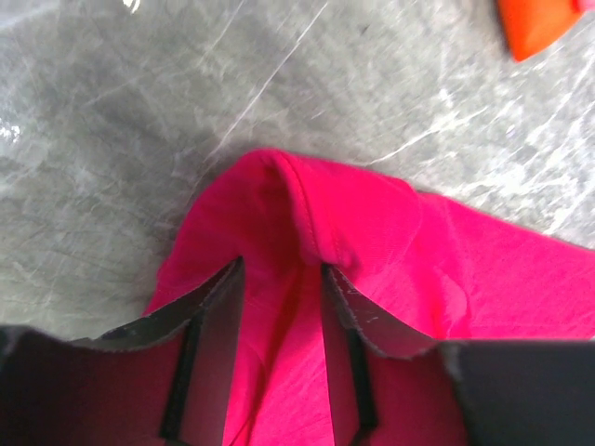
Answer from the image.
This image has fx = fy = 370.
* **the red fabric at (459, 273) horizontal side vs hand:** right
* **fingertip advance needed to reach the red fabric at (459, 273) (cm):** 4.9
